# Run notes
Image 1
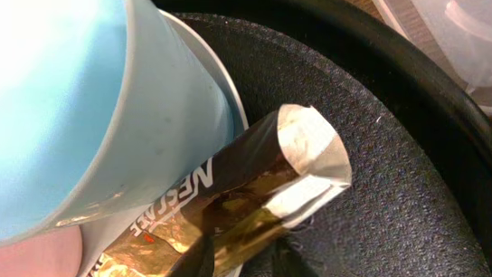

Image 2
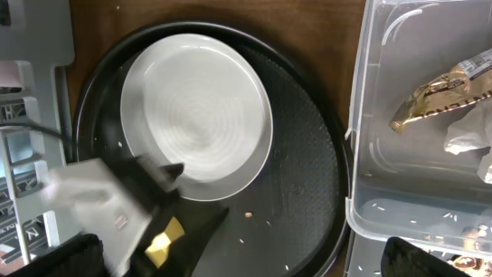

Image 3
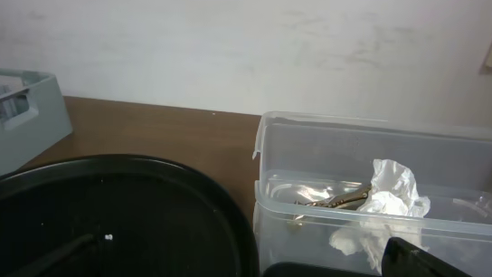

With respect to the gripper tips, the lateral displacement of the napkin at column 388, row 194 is 15 cm to the right.
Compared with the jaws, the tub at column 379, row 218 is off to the right.
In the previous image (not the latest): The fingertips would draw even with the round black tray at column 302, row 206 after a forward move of 20 cm.
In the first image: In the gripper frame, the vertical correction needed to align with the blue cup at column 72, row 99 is 4 cm up.
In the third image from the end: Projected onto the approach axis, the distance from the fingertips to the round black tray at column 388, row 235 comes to 2 cm.
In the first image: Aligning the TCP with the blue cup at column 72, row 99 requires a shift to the left.
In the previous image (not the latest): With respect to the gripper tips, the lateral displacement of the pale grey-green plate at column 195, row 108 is 6 cm to the left.
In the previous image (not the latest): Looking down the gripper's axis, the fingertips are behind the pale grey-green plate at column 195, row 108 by 26 cm.
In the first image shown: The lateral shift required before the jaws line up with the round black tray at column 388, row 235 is 6 cm to the right.
